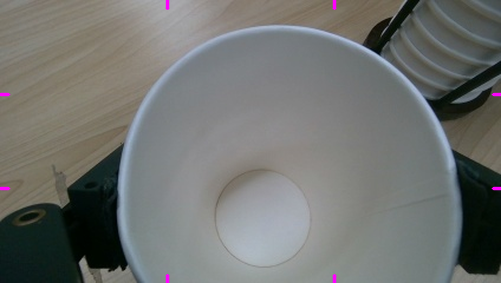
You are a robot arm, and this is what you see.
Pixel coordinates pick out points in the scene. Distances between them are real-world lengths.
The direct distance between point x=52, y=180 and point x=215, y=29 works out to 17.2 cm.
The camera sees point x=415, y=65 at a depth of 18.1 cm.
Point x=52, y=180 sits 16.5 cm from the camera.
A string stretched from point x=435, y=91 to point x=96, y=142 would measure 24.5 cm.
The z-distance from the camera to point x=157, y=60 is 21.0 cm.
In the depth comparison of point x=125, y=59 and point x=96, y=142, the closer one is point x=96, y=142.
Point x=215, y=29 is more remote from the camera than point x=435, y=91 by 4.4 cm.
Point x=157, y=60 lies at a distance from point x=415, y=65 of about 19.6 cm.
